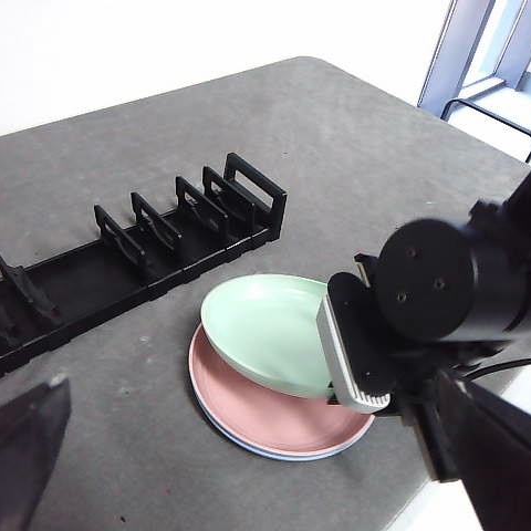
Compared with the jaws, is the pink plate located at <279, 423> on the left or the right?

right

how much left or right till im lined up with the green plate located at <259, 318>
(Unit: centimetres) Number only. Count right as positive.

0.5

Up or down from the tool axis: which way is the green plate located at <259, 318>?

down

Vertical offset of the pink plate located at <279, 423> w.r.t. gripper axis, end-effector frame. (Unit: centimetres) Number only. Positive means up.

-24.9

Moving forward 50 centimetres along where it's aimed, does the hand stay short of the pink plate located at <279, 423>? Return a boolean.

False

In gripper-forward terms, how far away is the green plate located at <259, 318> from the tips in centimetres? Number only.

39.6

